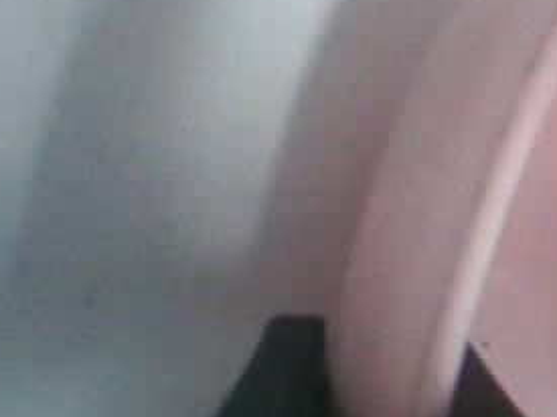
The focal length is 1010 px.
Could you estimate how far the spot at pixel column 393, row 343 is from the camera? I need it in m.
0.093 m
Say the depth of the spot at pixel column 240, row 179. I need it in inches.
5.6 in
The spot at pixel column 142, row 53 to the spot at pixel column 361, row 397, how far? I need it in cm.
5.7 cm
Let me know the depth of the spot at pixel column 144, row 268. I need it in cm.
13.7 cm
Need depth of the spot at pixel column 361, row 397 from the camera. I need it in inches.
3.8 in
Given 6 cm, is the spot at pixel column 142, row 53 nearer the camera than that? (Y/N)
N
